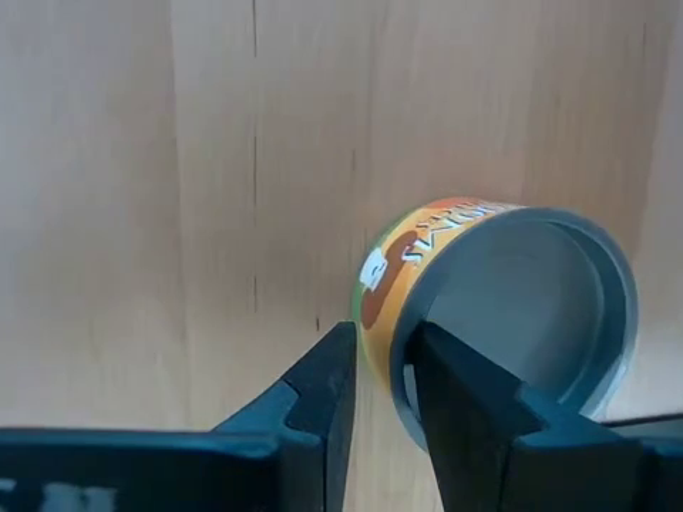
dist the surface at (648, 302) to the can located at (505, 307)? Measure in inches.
2.4
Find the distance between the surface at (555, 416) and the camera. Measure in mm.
63
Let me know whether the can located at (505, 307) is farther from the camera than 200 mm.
No.
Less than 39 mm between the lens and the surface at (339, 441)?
No.
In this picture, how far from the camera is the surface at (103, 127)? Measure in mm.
99
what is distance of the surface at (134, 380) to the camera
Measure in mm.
112
